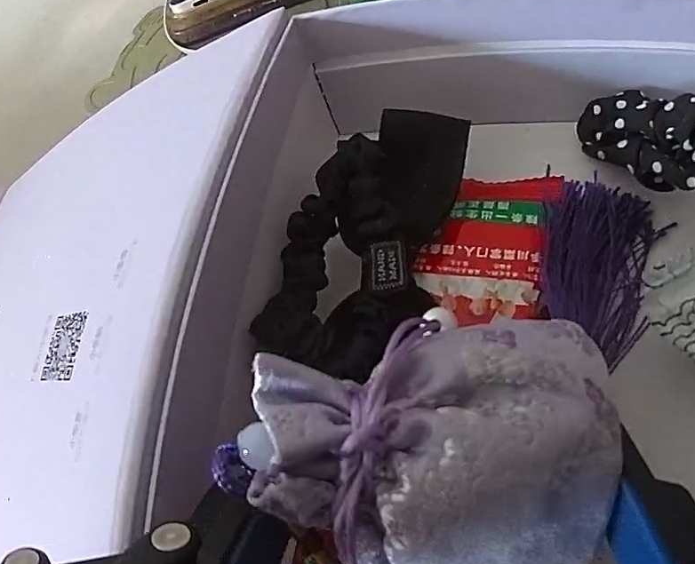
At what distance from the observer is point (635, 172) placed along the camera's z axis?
0.474 ft

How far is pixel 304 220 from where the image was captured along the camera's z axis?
157 mm

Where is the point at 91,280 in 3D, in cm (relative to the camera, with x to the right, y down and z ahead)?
(-7.2, 0.0, 14.0)

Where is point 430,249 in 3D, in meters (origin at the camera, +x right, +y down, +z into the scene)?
(0.024, -0.010, 0.159)

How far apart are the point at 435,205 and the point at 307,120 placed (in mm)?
55

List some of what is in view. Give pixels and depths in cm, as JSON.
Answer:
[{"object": "white box", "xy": [638, 13], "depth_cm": 13.5}, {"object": "lavender drawstring pouch", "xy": [460, 462], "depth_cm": 8.0}, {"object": "red sachet", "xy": [489, 257], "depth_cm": 15.2}]

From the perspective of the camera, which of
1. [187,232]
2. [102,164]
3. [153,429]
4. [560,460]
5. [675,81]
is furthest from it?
[102,164]

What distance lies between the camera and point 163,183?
14.1 centimetres

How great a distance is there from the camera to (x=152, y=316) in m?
0.115

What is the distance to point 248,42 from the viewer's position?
15.9cm

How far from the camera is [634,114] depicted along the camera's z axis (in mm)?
140

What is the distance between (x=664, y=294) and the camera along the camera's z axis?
11.6 centimetres

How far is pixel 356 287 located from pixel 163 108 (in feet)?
0.288

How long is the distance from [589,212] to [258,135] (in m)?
0.098

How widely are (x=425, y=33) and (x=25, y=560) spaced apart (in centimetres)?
17.3

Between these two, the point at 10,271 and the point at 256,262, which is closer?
the point at 256,262

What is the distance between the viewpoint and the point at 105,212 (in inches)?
6.09

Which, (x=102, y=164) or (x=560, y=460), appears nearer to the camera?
(x=560, y=460)
